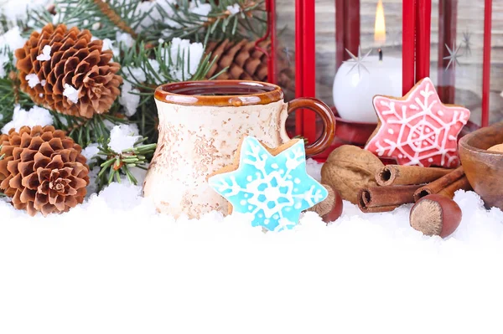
Prompt: Checking: how far is the white candle seen at x=365, y=86 from my camera right now (millimetres)?
Response: About 686 mm.

Prompt: Measure the width of the cinnamon stick seen at x=408, y=175 from the image. (Unit: millimetres)
Response: About 12 mm.

Prompt: For a 100 mm opening, is the pink star cookie seen at x=418, y=128 narrow enough?
Response: Yes.

Prompt: Any idea how wide the white candle seen at x=365, y=86 is (millimetres)?
Response: About 57 mm.

Prompt: The ceramic mug seen at x=215, y=137 less wide than 80 mm?
Response: No.

